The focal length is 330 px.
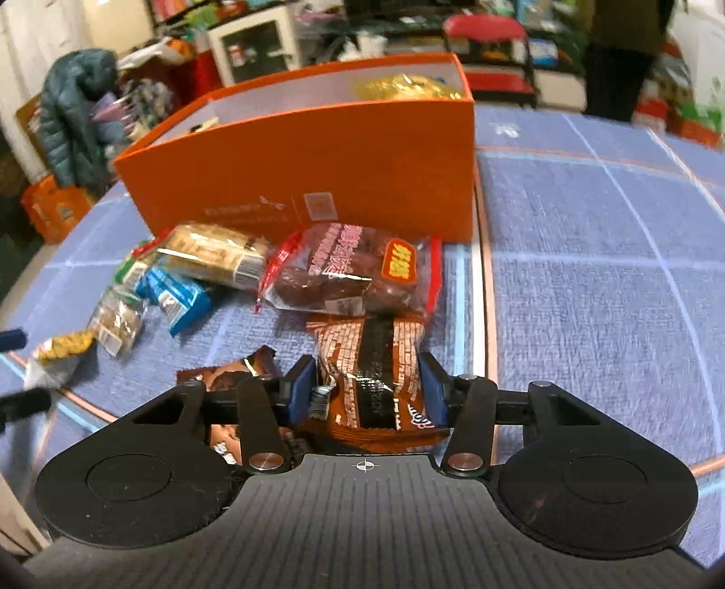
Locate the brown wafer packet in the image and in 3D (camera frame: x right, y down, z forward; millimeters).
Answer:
(376, 376), at (3, 34, 120)

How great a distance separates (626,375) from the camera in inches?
5.60

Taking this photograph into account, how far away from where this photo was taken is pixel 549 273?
0.658 feet

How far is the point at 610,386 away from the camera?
0.463 feet

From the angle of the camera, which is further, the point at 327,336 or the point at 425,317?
the point at 425,317

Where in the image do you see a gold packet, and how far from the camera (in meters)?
[403,89], 0.196 meters

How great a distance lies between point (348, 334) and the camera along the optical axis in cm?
13.6

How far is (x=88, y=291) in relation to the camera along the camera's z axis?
273mm

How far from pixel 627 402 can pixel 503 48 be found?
5.096 ft

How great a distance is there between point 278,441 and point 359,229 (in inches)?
6.19

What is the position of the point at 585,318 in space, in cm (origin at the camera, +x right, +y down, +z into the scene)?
(13.0, 2.0, 17.3)

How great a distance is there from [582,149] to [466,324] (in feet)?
0.954

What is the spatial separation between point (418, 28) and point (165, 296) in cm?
153.3

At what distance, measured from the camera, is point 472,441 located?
6.4 cm

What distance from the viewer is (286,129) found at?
0.182 m

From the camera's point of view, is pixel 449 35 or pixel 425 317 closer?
pixel 425 317

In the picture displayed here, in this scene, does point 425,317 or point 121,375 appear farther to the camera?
point 121,375

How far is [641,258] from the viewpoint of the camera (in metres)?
0.195

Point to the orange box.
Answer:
(317,163)

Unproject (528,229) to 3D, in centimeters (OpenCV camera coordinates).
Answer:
(11.9, -4.1, 23.2)
